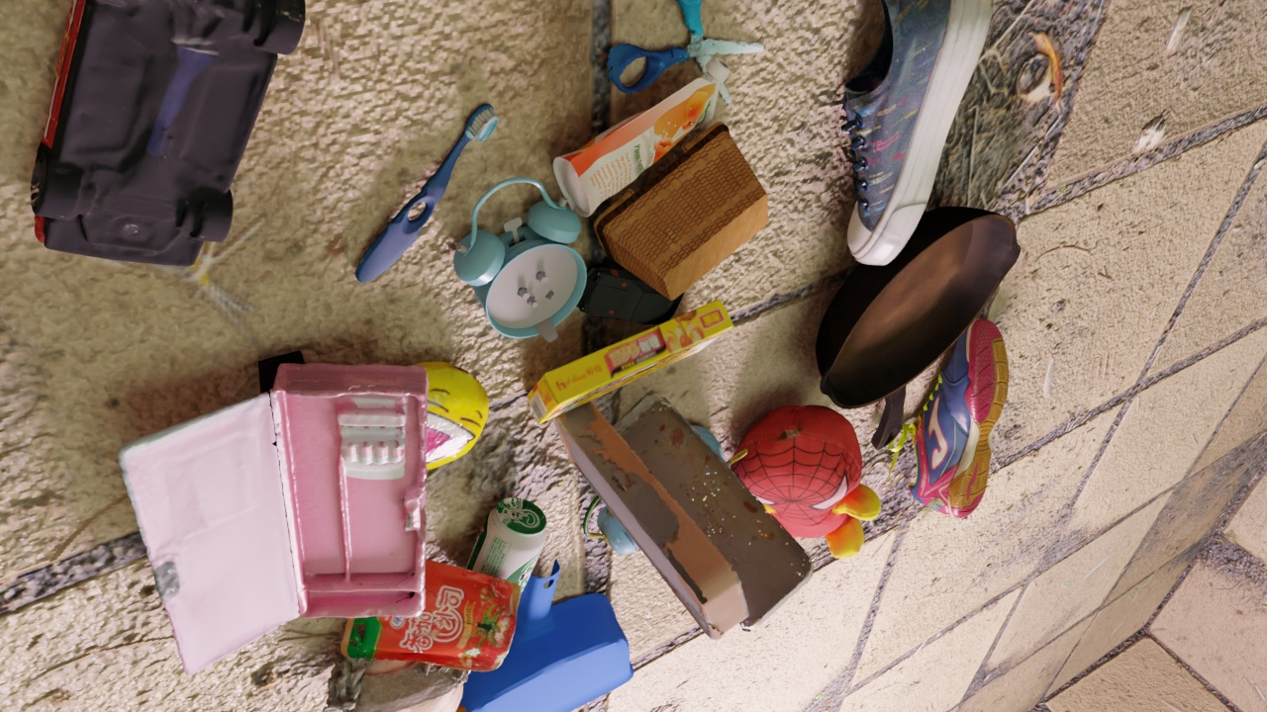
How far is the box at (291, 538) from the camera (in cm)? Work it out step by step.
Edge pixels: (422, 368), (185, 671)
True size ≈ 25.1 cm
Apparent size = √((422 − 185)² + (671 − 368)²) = 385 px
Focal length ≈ 910 px
Distance from the camera = focal length × true size ÷ apparent size = 910 × 25.1 ÷ 385 = 59.3 cm
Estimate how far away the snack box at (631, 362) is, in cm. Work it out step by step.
Edge pixels: (530, 405), (728, 314)
True size ≈ 16.5 cm
Apparent size = √((728 − 530)² + (405 − 314)²) = 218 px
Distance from the camera = focal length × true size ÷ apparent size = 910 × 16.5 ÷ 218 = 68.9 cm
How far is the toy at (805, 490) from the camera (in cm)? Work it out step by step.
Edge pixels: (753, 424), (860, 548)
True size ≈ 16.5 cm
Apparent size = √((860 − 753)² + (548 − 424)²) = 164 px
Distance from the camera = focal length × true size ÷ apparent size = 910 × 16.5 ÷ 164 = 91.6 cm
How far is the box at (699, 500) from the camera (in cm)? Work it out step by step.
Edge pixels: (586, 403), (760, 622)
True size ≈ 21.0 cm
Apparent size = √((760 − 586)² + (622 − 403)²) = 280 px
Distance from the camera = focal length × true size ÷ apparent size = 910 × 21.0 ÷ 280 = 68.2 cm
